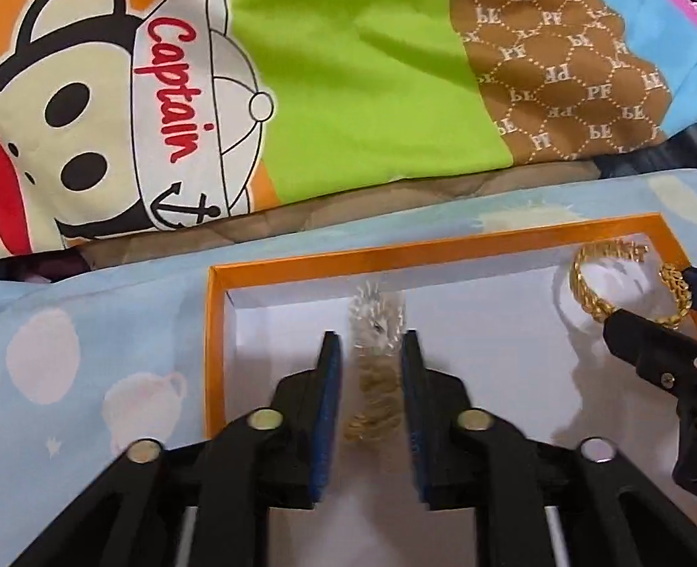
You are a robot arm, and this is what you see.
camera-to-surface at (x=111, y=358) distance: 148 mm
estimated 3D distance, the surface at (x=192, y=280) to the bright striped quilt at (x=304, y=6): 158 mm
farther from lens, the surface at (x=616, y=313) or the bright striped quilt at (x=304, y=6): the bright striped quilt at (x=304, y=6)
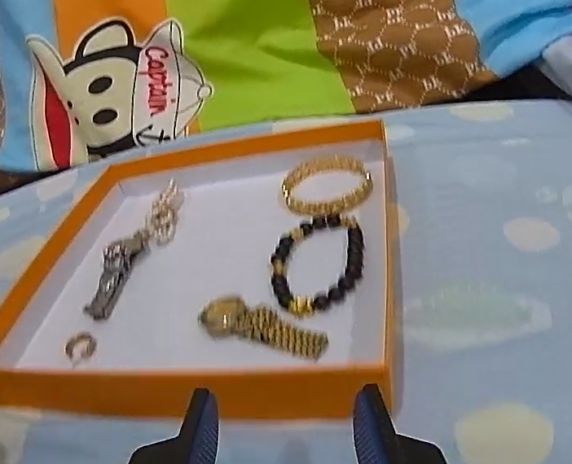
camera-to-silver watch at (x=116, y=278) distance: 282 mm
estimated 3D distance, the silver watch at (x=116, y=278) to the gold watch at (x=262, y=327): 107 mm
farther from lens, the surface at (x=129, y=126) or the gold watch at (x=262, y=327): the surface at (x=129, y=126)
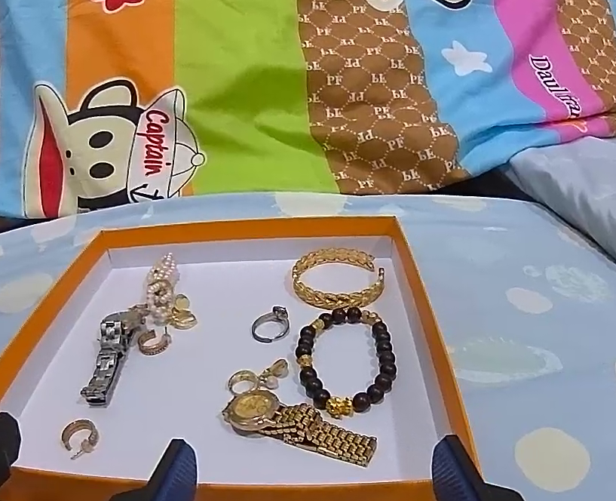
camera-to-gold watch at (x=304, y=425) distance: 177 mm
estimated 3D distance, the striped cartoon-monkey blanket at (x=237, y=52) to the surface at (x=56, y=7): 239 mm
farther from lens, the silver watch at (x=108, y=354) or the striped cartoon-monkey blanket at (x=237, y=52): the striped cartoon-monkey blanket
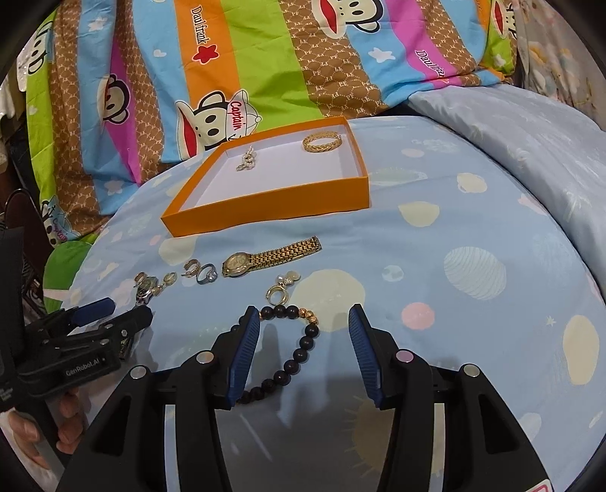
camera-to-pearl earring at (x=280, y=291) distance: 157 mm
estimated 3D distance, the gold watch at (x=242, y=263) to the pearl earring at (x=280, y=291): 41 mm
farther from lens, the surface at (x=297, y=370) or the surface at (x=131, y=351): the surface at (x=131, y=351)
